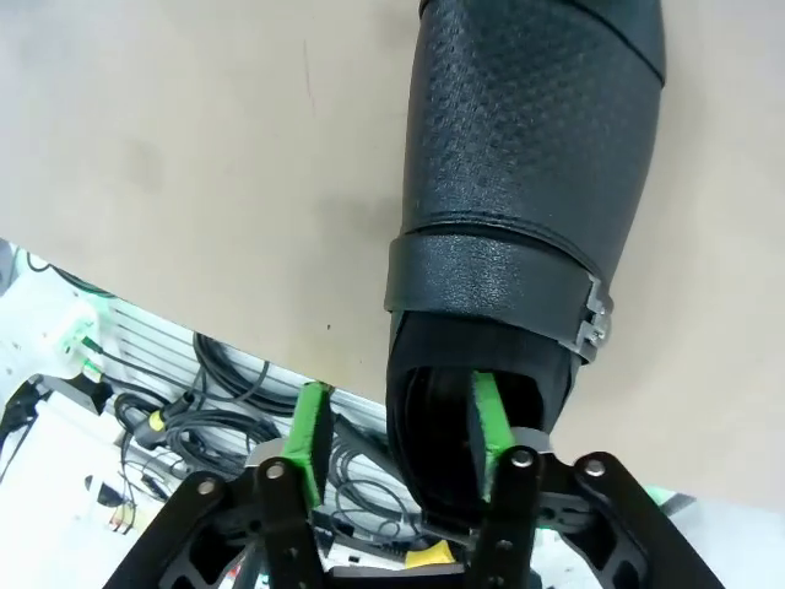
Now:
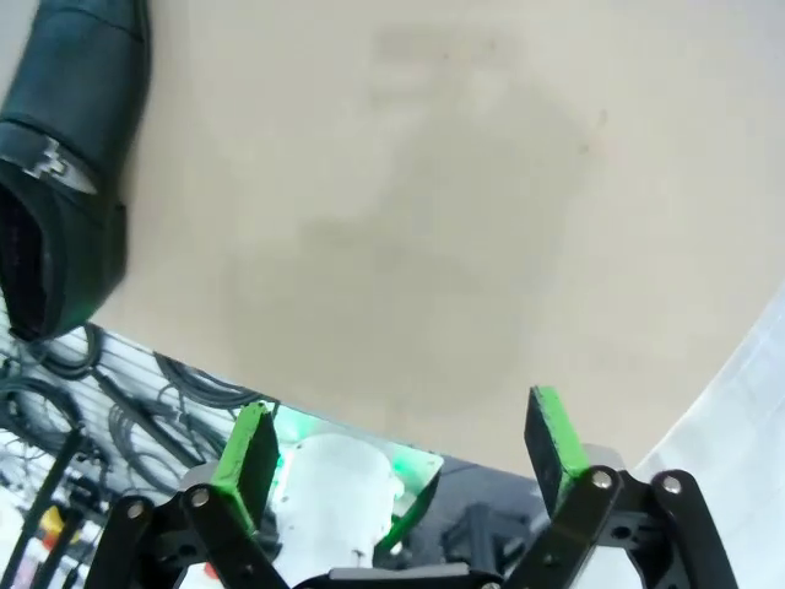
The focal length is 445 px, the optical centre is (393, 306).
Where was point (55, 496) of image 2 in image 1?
hidden
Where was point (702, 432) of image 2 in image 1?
out of view
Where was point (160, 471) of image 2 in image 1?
[376, 495]
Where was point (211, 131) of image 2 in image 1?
[710, 237]
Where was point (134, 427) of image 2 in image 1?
[357, 457]
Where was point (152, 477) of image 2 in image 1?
[363, 499]
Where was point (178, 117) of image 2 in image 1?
[672, 209]
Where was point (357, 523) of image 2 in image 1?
hidden
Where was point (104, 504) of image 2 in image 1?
hidden
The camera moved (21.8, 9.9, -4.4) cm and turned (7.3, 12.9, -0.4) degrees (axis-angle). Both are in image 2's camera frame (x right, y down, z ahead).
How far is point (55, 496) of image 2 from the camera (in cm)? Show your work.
Same point in image 1: hidden, so can't triangulate
Depth ~ 63.1 cm
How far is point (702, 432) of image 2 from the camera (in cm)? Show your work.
Same point in image 1: out of view, so can't triangulate
Depth ~ 117.9 cm
